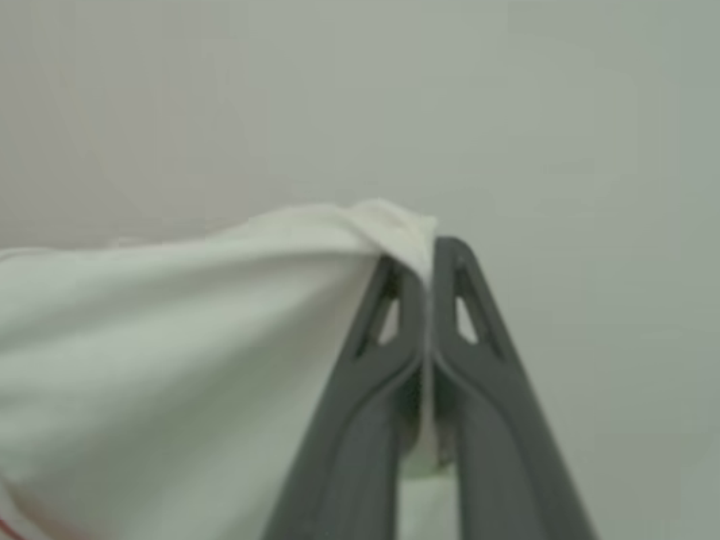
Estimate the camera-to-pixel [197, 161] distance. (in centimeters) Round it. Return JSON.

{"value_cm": 33}

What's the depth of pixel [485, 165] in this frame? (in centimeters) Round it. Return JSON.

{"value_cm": 32}

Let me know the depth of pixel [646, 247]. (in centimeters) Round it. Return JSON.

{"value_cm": 33}

